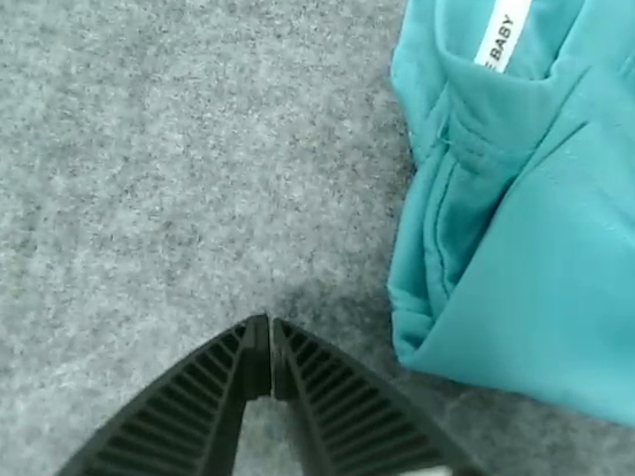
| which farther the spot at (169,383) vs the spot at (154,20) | the spot at (154,20) |
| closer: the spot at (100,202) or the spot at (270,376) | the spot at (270,376) |
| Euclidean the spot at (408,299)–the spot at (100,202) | 9 cm |
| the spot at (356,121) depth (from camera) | 16 cm |
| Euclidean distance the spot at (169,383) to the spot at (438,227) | 7 cm |
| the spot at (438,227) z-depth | 13 cm |
